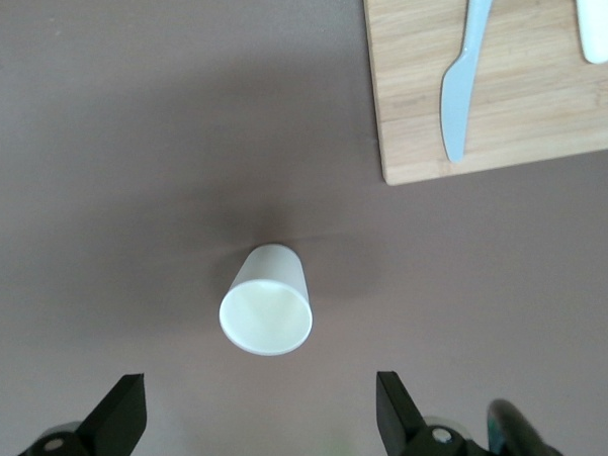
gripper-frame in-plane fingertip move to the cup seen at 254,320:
0.7 inches to the left / 1.6 inches down
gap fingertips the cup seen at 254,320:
7.8 inches
